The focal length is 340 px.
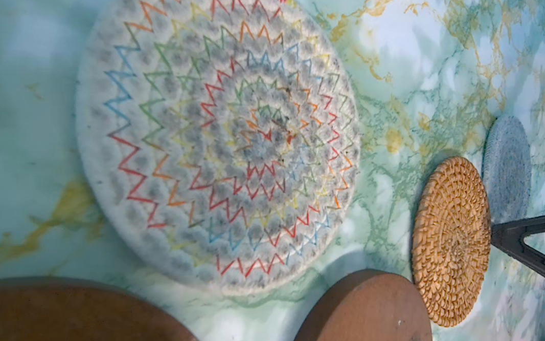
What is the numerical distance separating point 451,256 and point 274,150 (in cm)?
15.6

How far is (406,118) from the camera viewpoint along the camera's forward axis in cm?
19.1

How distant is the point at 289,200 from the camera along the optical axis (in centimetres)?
13.1

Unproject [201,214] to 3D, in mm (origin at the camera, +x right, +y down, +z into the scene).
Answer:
(-21, 13, 111)

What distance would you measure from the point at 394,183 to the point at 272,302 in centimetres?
9.6

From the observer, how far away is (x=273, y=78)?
0.424ft

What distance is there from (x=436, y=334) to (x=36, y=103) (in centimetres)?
23.4

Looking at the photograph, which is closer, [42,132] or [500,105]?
[42,132]

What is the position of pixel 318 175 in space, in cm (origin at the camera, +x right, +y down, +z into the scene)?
(2.0, 0.2, 14.0)

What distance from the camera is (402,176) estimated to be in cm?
18.9

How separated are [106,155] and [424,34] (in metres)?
0.19

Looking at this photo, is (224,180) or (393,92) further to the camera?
(393,92)

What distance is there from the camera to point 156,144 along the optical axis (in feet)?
0.34

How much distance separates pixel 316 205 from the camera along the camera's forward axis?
0.14m

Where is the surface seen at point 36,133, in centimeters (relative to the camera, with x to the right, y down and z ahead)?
(-5.7, -0.8, 9.3)

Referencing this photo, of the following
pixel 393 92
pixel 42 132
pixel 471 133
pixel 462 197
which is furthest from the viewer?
pixel 471 133

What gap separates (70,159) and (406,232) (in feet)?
0.54

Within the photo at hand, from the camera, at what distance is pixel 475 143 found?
0.813ft

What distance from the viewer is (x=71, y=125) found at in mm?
98

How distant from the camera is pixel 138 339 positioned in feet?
0.31

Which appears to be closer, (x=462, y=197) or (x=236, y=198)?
(x=236, y=198)

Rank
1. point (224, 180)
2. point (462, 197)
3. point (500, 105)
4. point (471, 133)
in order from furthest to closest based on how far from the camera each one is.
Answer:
point (500, 105) → point (471, 133) → point (462, 197) → point (224, 180)

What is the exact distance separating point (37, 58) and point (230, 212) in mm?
62
